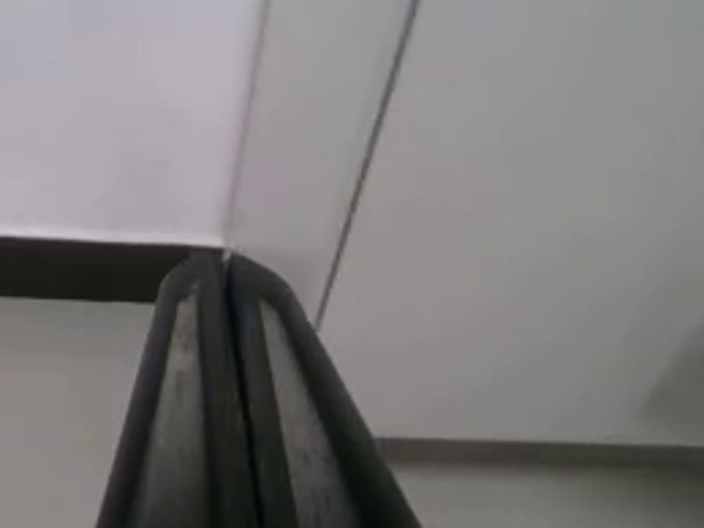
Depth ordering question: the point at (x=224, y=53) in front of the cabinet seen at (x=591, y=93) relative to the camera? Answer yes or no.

No

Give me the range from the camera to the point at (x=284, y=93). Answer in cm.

53.6 centimetres

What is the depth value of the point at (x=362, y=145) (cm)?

40.0 centimetres

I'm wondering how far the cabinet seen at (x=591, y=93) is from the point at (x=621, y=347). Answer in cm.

17.7 centimetres

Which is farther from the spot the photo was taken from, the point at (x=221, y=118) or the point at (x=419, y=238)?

The point at (x=221, y=118)

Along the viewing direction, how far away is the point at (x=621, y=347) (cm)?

53.3 centimetres

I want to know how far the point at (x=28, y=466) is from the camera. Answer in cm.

57.9 centimetres

